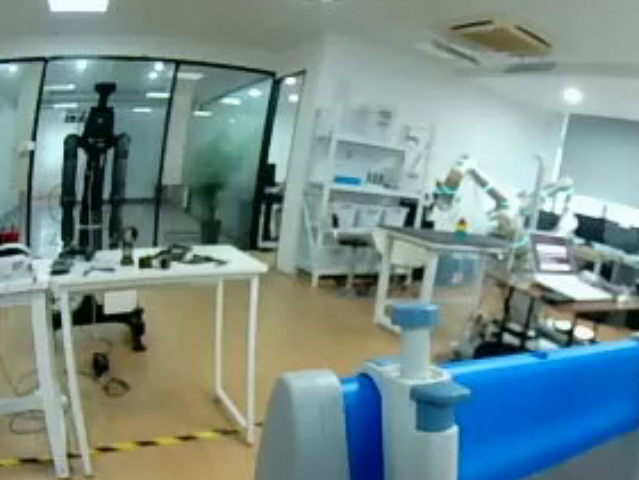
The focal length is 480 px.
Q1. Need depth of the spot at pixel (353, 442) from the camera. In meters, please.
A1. 0.18

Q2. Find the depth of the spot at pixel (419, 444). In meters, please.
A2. 0.16

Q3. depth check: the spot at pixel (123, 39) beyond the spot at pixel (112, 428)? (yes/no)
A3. Yes.

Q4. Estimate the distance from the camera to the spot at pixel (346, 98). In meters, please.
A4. 4.83

